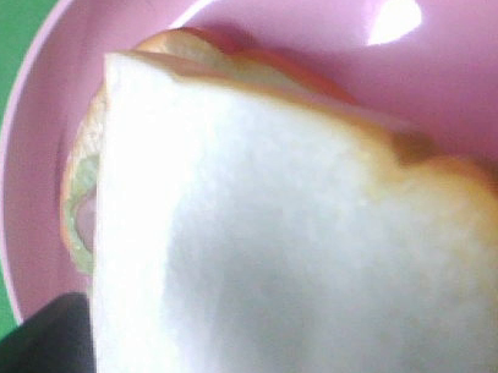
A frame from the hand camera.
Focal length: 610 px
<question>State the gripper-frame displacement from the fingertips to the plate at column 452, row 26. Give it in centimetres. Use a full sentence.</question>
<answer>My fingers reach the plate once I move 4.8 centimetres to the right, 4.9 centimetres up and 6.9 centimetres forward.</answer>
